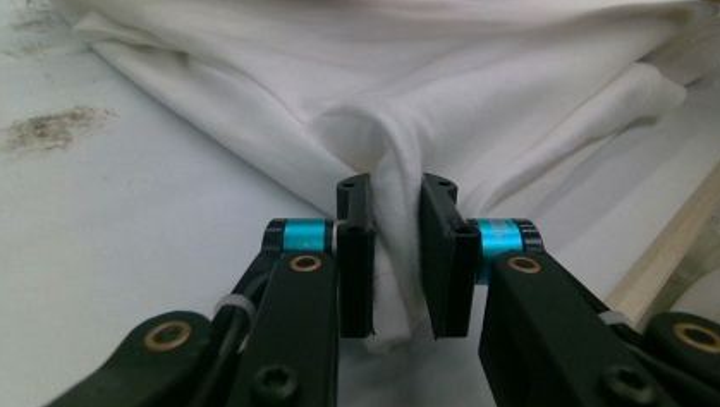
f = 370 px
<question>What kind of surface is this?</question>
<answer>A flat, whitish surface</answer>
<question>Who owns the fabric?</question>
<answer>I can't tell from the photo who owns it.</answer>
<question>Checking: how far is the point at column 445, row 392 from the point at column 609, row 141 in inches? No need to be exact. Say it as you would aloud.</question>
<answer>Five inches</answer>
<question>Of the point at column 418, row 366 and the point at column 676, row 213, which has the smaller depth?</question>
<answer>The point at column 418, row 366</answer>
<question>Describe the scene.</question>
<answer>A black gripper with two jaws and blue metallic parts is closing around a fold of white fabric. The fabric is spread loosely over a pale surface with a dark smudge on the left. A light wooden edge is visible on the right.</answer>
